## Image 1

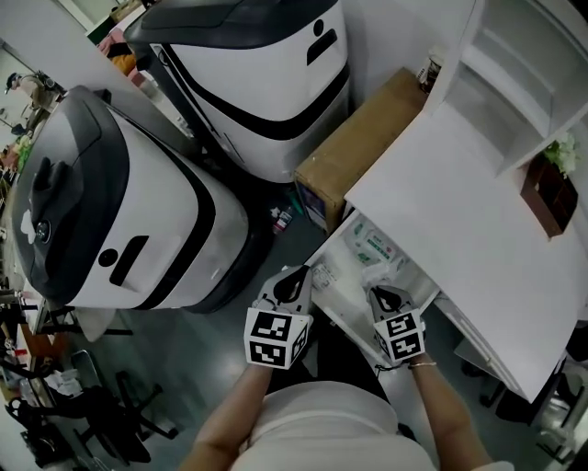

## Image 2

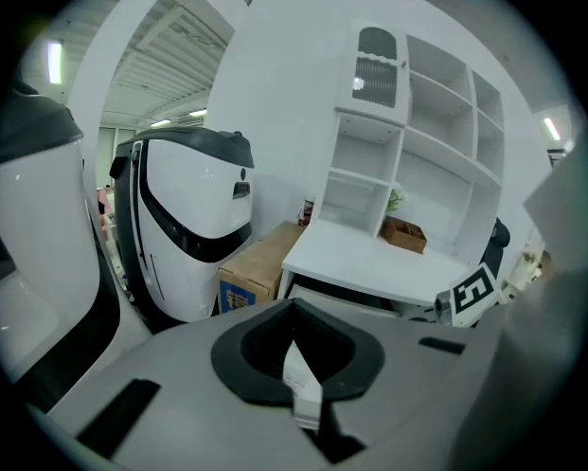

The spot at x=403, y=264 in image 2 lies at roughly 40.1 centimeters from the camera.
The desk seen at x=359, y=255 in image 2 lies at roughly 40.9 centimeters from the camera.
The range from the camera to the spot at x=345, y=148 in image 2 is 67.8 centimeters.
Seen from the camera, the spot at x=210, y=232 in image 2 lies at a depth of 46.2 centimeters.
